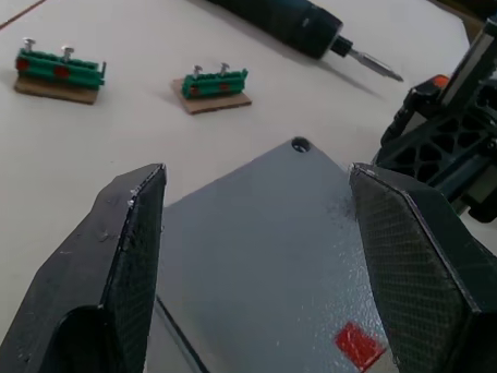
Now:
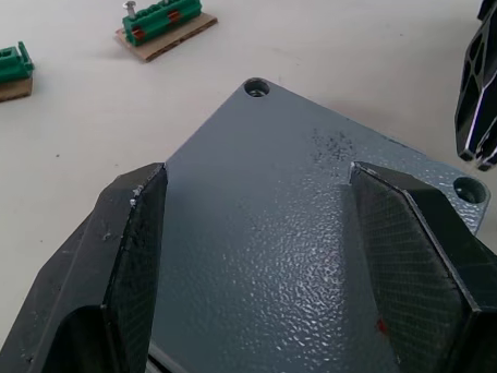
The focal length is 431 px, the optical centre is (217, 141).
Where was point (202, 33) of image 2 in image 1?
[237, 108]
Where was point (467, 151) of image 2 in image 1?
hidden
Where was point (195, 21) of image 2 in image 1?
[235, 97]
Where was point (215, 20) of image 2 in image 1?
[250, 102]
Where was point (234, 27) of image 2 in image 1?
[263, 112]
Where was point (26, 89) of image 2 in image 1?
[91, 99]
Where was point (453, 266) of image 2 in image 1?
on the gripper
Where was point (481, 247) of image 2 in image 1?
on the gripper
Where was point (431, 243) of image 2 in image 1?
on the gripper
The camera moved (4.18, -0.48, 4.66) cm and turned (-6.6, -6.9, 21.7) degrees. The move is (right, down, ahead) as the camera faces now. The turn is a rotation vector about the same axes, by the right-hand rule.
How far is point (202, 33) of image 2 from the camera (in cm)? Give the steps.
Same point in image 1: (237, 108)
Lens distortion: small
Corrected for the turn = (237, 108) rotated by (6.6, 6.9, -21.7) degrees = (266, 43)
Disparity in x = 266 - 202 = 64 px
Pixels from centre = 266 - 217 = 49 px
Depth = (focal length × move right - pixels from centre × move ahead) / disparity = (431 × 4.18 - 49 × 4.66) / 64 = (1801.58 - 228.34) / 64 = 1573.24 / 64 = 24.6 cm
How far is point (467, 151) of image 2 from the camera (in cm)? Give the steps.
Same point in image 1: hidden, so can't triangulate
Depth ≈ 11.4 cm
